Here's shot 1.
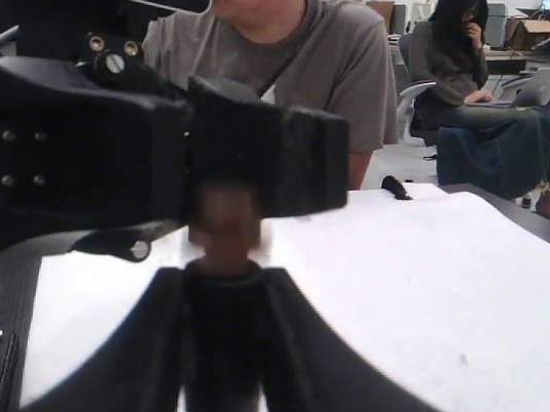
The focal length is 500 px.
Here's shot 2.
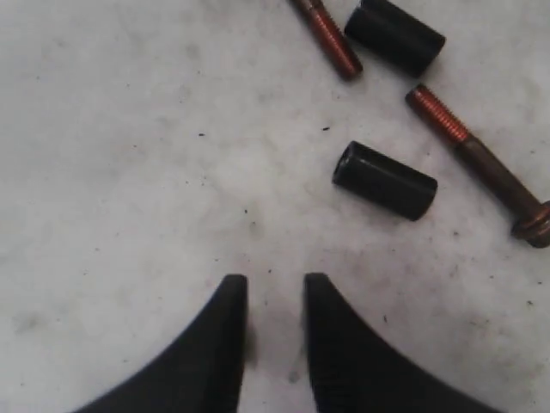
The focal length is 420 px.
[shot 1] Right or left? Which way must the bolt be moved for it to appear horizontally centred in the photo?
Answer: right
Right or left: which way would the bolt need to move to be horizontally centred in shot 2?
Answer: left
